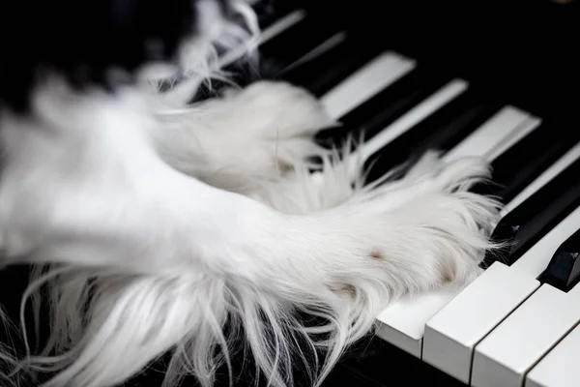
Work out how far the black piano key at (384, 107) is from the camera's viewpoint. The camera is 62.1 cm from the black piano key at (384, 107).
